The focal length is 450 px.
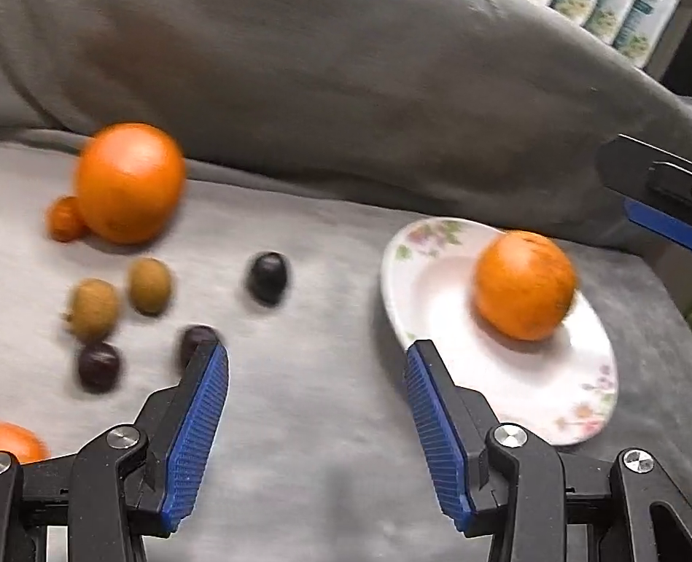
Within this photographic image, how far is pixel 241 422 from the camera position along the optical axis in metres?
0.195

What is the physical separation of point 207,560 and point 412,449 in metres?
0.113

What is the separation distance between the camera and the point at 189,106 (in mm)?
268

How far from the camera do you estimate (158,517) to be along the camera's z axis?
6.4 cm

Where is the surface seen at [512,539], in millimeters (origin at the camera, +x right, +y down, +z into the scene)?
(25, 39, 55)

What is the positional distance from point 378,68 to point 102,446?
262 millimetres

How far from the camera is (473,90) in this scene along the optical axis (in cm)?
28.7

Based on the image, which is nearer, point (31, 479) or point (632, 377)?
point (31, 479)

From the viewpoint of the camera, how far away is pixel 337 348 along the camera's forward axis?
0.803 ft

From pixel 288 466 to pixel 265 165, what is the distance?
0.214 metres

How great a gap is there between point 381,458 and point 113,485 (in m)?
0.163

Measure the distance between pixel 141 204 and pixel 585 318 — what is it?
30.7 centimetres

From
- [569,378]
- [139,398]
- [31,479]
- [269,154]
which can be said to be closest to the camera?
[31,479]

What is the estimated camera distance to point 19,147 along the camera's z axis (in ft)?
0.822

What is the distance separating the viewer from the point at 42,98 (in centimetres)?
24.1

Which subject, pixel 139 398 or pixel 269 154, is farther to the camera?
pixel 269 154

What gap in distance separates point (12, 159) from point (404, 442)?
306 mm

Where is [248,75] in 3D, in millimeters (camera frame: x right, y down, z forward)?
(-60, -127, 252)

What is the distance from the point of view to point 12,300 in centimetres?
18.3

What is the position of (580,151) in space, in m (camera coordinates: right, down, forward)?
(0.216, -0.111, 0.356)

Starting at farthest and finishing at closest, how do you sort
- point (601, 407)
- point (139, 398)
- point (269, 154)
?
point (269, 154), point (601, 407), point (139, 398)

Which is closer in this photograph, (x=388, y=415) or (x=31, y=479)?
(x=31, y=479)

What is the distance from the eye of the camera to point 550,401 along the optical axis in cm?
25.8
